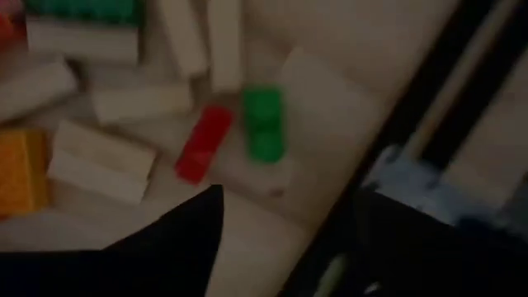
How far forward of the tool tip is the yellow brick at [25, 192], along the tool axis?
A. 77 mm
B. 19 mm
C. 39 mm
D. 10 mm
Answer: A.
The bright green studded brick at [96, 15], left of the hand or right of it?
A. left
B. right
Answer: A.
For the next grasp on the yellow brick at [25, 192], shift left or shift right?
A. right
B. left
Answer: B.
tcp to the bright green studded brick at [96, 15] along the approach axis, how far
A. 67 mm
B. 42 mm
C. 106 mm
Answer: C.
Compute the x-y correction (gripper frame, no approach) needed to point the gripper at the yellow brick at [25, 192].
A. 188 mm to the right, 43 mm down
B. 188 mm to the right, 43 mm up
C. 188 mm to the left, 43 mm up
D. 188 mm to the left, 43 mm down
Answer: D.
